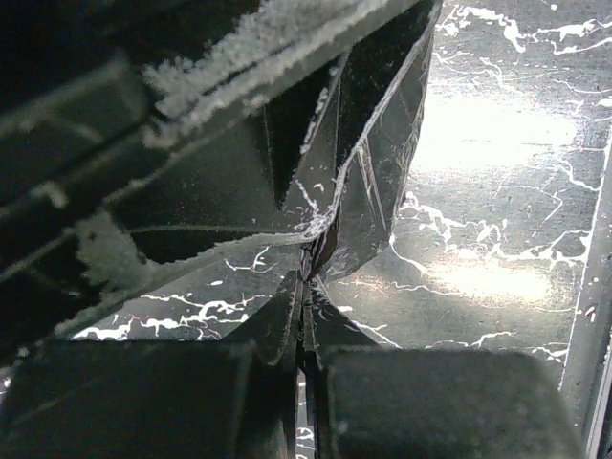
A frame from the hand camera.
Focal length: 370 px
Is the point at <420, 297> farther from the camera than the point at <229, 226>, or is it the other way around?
the point at <420, 297>
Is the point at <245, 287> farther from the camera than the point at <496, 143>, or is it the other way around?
the point at <245, 287>
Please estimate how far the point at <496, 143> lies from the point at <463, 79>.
53 millimetres
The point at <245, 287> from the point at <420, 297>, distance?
145 millimetres
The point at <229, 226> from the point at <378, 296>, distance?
250 millimetres
